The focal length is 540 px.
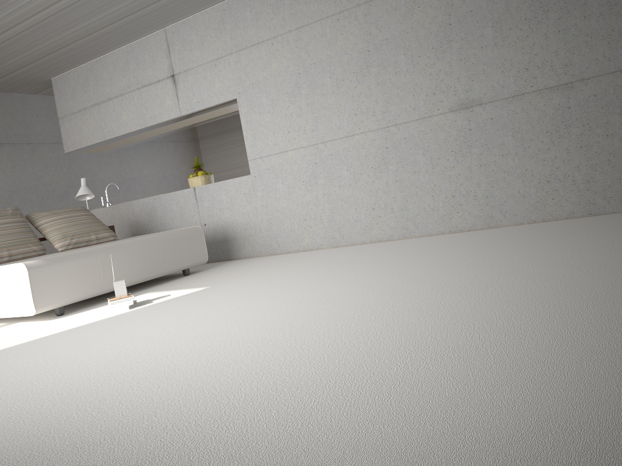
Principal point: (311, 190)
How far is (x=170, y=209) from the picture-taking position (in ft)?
23.9

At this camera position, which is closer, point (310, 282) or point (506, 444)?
point (506, 444)

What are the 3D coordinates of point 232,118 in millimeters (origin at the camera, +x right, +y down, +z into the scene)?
(-1723, -1567, 11764)

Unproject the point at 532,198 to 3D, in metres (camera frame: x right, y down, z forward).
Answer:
(2.04, 0.07, 4.95)

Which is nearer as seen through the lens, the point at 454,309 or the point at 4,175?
the point at 454,309

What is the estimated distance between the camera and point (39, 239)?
618 cm

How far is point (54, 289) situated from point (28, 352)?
132cm

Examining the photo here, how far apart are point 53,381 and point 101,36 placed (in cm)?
550

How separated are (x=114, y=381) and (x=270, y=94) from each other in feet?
14.7

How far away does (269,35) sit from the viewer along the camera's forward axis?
6237 millimetres

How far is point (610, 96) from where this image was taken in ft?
15.0

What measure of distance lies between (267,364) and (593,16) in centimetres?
416

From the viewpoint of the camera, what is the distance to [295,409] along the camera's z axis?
64.3 inches

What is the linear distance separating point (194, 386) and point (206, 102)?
5194mm

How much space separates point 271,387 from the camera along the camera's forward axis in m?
1.87

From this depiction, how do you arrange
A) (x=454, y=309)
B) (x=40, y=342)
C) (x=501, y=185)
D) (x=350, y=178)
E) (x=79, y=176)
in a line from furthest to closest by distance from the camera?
(x=79, y=176), (x=350, y=178), (x=501, y=185), (x=40, y=342), (x=454, y=309)

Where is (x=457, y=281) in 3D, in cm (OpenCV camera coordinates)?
(83, 52, 303)

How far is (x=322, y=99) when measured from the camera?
596cm

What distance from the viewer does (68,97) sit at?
8.17 metres

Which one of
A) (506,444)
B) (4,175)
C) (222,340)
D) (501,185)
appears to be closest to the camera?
(506,444)

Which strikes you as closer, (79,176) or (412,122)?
(412,122)

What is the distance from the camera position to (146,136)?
26.8 ft

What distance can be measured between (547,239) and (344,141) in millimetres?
2538
